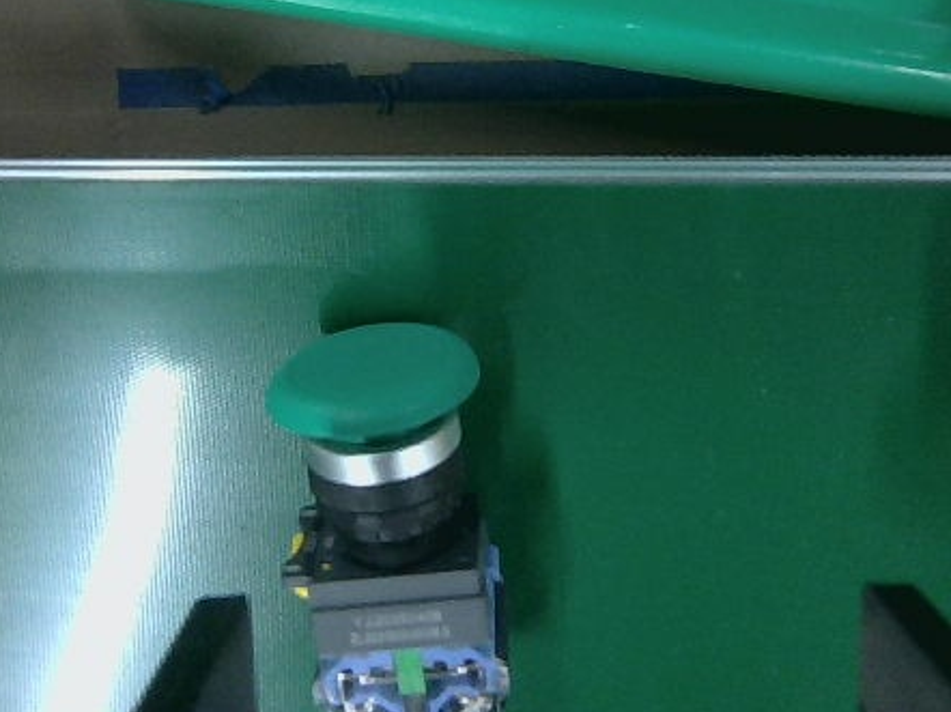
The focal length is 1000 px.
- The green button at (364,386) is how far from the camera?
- 179 millimeters
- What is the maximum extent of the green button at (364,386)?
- 39 millimeters
